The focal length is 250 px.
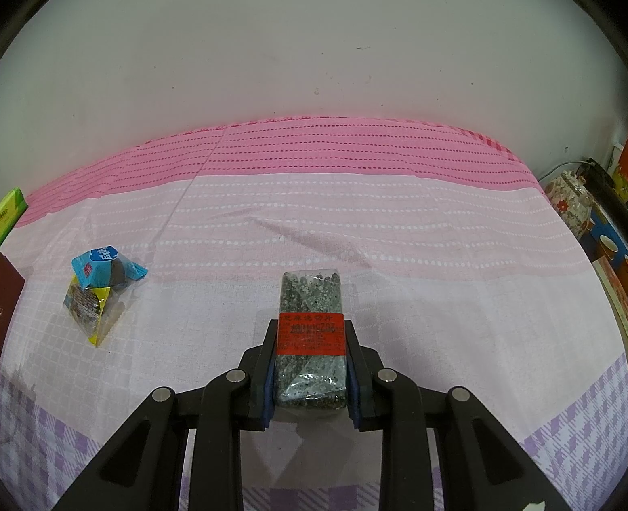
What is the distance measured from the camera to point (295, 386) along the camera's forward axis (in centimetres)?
7.9

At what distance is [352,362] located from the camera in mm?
85

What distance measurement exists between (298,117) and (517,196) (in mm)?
322

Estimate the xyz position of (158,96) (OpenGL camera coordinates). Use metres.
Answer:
(-0.236, 0.248, -0.265)

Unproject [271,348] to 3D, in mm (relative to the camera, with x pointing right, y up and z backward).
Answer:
(-16, -35, -89)

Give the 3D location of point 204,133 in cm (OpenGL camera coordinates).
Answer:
(-15.9, 18.0, -30.5)

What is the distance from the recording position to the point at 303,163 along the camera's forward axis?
0.24m

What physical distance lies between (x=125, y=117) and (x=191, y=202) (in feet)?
0.92

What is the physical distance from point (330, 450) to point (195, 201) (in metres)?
0.21

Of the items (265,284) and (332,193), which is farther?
(332,193)

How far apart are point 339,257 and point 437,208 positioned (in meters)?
0.11

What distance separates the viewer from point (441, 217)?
19.3 cm

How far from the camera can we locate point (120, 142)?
30.0 centimetres

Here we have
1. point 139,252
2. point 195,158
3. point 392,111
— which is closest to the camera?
point 139,252

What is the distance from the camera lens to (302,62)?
267mm

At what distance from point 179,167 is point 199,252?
6.12 inches

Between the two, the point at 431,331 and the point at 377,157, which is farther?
the point at 377,157

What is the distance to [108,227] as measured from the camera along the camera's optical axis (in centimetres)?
18.3

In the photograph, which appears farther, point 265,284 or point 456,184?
point 456,184

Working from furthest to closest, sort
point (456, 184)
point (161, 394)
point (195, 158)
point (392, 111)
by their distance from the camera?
point (392, 111) → point (195, 158) → point (456, 184) → point (161, 394)

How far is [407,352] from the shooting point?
11.7 centimetres

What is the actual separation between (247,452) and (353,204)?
0.608 feet

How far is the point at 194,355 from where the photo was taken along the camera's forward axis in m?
0.11
